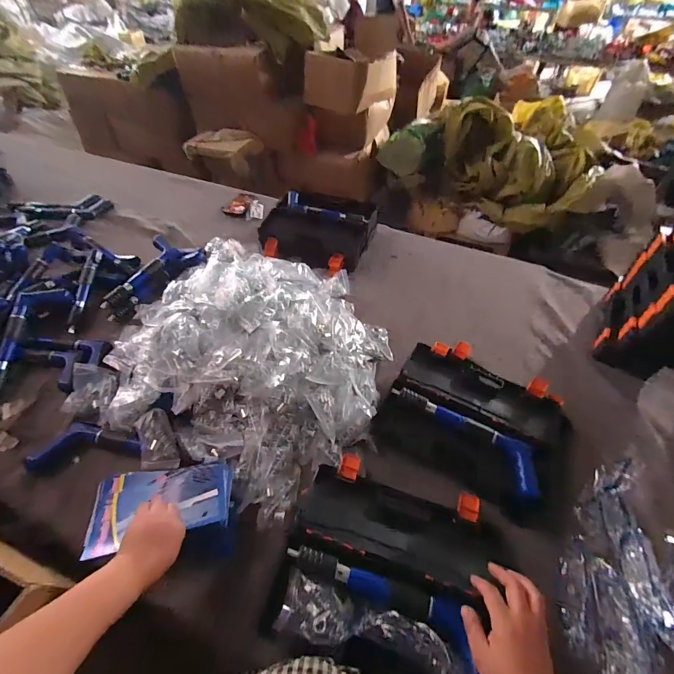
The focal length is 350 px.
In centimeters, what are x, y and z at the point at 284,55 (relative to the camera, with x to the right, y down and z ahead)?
(-34.3, -182.0, 226.0)

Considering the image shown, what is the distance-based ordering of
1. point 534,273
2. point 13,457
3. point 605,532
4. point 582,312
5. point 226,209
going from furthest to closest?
point 226,209 > point 534,273 > point 582,312 > point 13,457 > point 605,532

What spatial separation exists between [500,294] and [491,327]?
0.167m

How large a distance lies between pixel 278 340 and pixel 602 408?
774 millimetres

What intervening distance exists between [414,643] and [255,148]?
251.7 cm

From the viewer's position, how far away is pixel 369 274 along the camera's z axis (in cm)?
116.8

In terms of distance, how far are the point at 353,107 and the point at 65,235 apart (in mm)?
1850

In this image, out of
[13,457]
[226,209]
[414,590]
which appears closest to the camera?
[414,590]

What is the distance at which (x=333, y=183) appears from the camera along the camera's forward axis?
99.99 inches

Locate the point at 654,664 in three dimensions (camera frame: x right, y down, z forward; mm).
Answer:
(439, 453, 483)

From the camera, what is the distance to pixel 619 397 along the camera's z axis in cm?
81.0

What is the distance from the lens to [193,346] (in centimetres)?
75.5

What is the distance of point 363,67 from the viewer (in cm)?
208.5

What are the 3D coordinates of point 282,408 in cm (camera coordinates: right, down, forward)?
(-11.3, 15.0, 73.4)

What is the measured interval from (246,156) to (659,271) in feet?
7.141

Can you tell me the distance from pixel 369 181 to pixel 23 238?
2.105m

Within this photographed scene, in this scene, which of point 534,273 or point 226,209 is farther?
point 226,209

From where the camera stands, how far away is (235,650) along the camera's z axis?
49.8cm

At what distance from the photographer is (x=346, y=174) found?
98.70 inches

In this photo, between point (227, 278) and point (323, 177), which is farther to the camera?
point (323, 177)

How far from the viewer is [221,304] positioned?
0.777 metres

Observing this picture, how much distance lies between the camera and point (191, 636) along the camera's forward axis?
0.498 meters
